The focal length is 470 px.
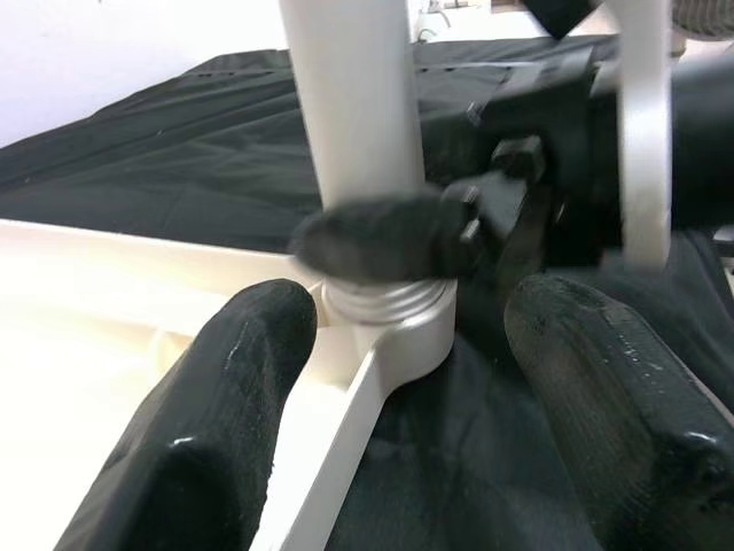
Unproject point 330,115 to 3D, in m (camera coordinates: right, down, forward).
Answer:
(-0.012, -0.045, 0.135)

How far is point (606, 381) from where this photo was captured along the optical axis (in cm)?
6.5

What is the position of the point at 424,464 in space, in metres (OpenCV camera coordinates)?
(0.019, 0.066, 0.162)

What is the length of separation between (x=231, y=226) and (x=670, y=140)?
24.7cm

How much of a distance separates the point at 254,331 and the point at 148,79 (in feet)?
2.310

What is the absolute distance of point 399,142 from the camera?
140 millimetres

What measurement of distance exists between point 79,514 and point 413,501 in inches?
4.62

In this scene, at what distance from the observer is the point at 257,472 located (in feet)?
0.224

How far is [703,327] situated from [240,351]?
205 millimetres

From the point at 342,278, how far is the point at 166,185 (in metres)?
0.271

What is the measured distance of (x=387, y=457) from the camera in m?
0.166

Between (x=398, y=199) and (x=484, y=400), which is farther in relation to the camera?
(x=484, y=400)

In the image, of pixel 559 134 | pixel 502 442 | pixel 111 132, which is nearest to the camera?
pixel 559 134

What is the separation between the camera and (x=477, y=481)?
0.507ft

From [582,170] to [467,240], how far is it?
3.4 centimetres

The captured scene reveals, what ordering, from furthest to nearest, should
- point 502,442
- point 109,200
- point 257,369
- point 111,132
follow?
point 111,132 → point 109,200 → point 502,442 → point 257,369

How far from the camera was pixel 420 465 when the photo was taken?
6.38 inches

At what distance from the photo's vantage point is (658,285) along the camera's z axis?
0.711 ft

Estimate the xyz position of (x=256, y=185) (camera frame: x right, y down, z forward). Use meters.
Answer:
(-0.084, -0.064, 0.342)

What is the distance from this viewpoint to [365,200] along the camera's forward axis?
14.3 centimetres

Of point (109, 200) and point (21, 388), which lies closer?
point (21, 388)

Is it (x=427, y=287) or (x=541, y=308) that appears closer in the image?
(x=541, y=308)

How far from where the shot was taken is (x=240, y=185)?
34.5cm
